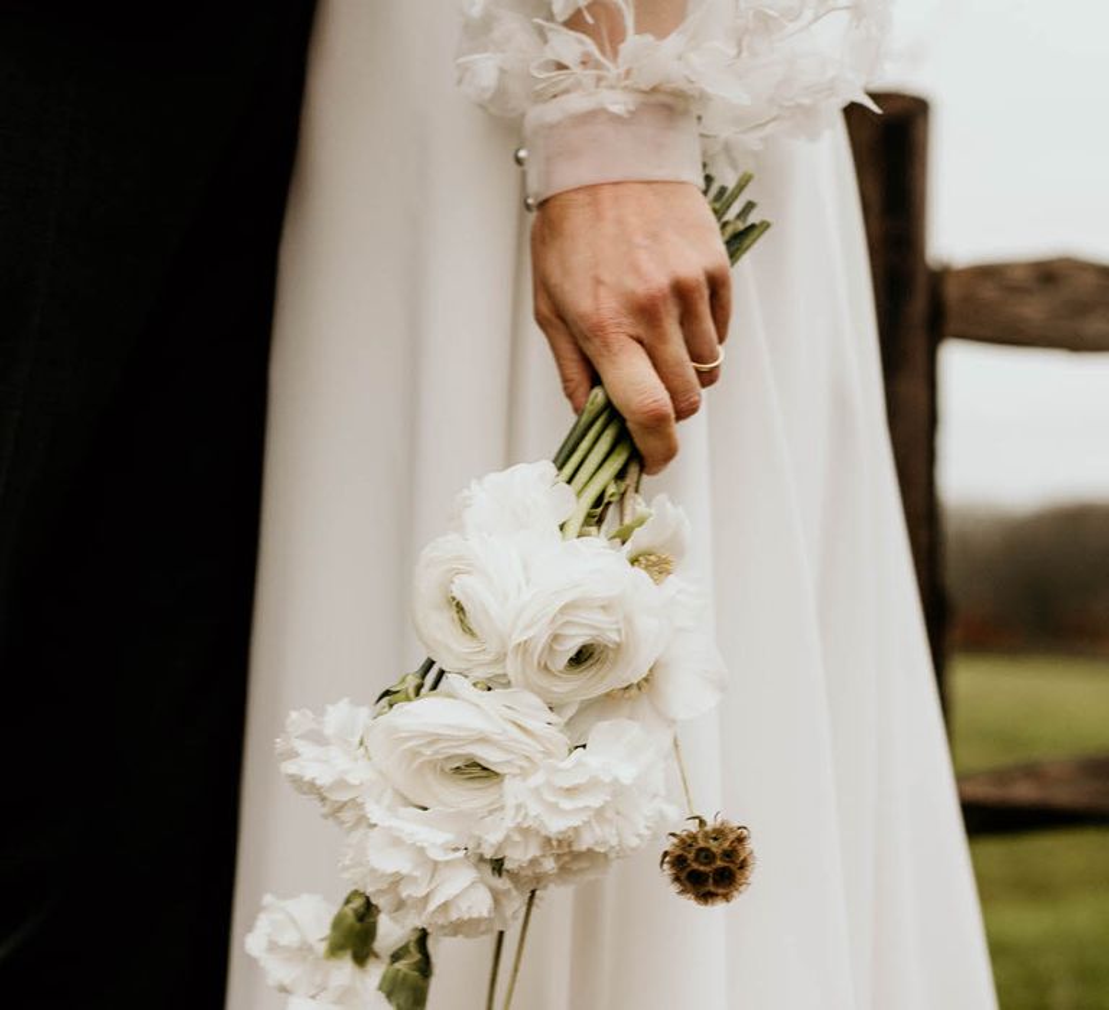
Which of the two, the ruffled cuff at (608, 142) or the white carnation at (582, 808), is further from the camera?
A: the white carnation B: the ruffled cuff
B

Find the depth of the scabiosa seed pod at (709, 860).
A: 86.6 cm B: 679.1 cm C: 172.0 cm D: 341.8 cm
A

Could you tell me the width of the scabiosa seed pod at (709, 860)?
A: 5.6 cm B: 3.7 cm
B

